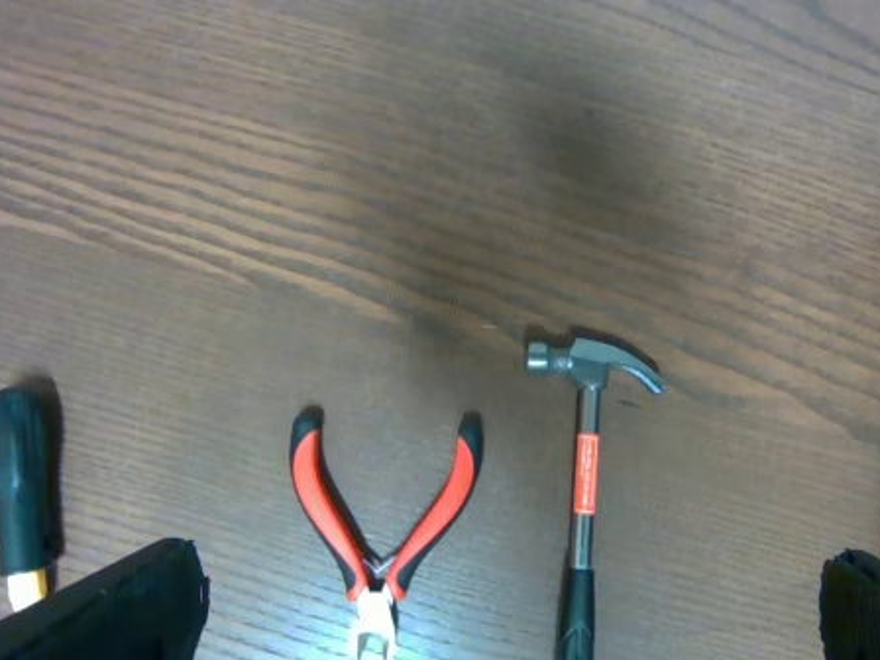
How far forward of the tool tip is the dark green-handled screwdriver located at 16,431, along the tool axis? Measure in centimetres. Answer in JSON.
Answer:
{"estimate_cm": 15.0}
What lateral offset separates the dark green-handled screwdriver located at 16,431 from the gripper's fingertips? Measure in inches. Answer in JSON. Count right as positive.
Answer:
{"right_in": -8.2}
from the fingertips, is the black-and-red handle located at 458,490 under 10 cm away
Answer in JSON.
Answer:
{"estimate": false}
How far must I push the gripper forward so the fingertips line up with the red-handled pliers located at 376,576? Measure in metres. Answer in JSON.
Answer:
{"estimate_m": 0.134}
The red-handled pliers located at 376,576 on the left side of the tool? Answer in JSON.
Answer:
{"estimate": true}
